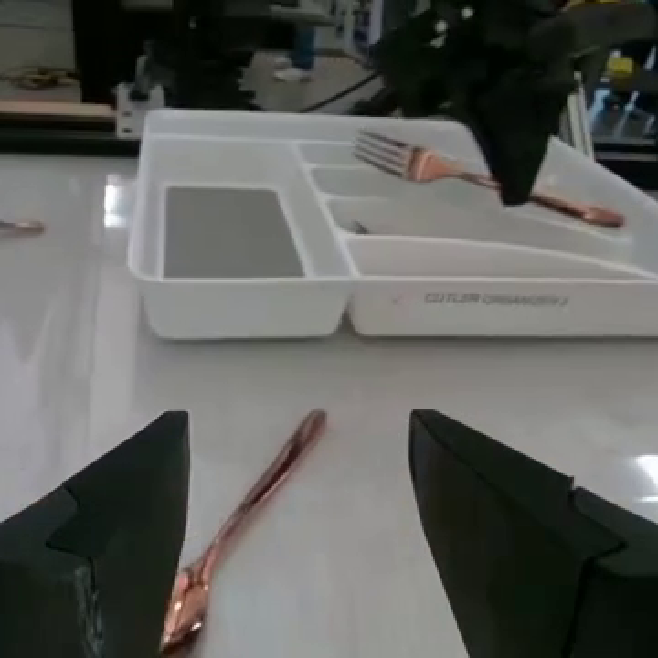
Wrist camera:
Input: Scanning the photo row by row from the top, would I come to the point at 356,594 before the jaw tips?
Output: No.
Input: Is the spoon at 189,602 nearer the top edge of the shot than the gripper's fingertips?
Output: No.
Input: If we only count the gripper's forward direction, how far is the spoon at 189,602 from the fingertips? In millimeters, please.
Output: 71 millimeters.
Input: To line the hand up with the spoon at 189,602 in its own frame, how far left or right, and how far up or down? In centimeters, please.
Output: Left: 3.5 centimeters; down: 10.8 centimeters.
